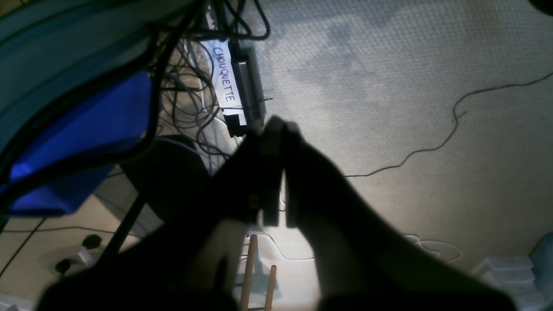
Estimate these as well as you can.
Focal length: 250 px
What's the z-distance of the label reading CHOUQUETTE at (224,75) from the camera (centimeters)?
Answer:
60.3 cm
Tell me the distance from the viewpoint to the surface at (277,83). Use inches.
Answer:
26.5 in
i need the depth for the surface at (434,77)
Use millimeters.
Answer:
648 mm
